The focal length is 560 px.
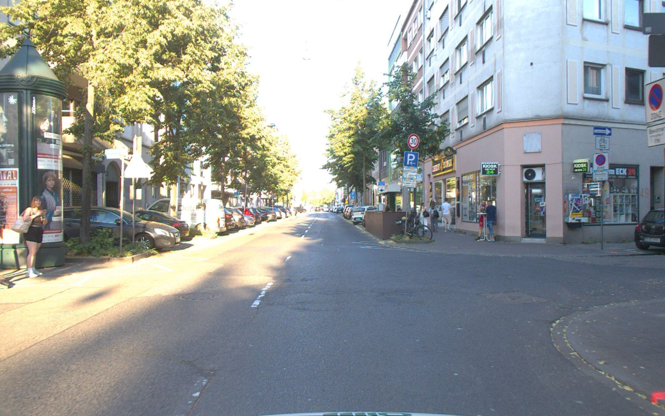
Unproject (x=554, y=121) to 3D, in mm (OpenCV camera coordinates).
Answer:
(8162, -2991, 21082)

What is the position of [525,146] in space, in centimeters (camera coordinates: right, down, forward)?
(727, -215, 2165)

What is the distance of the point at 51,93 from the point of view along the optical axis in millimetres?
13603

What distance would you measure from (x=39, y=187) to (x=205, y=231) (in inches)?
560

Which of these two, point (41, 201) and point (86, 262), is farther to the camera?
point (86, 262)

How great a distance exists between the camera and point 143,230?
18.4 meters

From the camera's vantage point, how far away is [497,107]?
2297 cm

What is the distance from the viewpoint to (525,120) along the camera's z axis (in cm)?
2172

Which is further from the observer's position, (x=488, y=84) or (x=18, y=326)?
(x=488, y=84)

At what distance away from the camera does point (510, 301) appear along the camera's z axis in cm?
948

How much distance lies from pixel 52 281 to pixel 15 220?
2405 millimetres

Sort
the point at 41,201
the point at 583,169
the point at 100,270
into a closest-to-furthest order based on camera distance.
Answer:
the point at 41,201 < the point at 100,270 < the point at 583,169

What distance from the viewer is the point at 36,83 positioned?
13.3 metres

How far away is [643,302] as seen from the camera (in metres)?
9.53

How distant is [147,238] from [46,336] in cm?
1197

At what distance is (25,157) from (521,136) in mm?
16921

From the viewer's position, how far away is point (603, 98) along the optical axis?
72.0 ft

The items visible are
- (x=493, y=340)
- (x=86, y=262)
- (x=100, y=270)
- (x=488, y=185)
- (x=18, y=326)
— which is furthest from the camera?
(x=488, y=185)

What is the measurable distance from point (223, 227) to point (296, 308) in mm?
21632

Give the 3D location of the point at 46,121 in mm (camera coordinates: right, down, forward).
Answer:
(-7091, -1915, 13592)

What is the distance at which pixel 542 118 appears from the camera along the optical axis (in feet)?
68.6

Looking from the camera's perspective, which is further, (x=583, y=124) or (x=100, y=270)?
(x=583, y=124)

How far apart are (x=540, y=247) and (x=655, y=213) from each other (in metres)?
4.18
